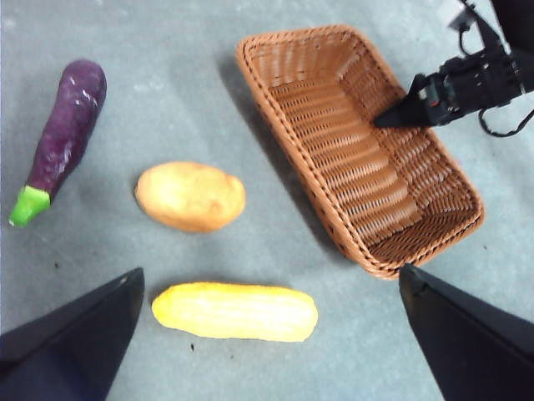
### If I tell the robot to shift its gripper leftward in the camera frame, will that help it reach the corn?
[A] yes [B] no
A

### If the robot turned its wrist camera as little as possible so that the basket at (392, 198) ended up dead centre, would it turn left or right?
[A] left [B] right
B

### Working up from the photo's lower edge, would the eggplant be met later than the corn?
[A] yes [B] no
A

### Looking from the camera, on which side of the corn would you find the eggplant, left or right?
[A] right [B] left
B

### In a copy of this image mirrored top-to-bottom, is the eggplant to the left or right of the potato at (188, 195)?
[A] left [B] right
A

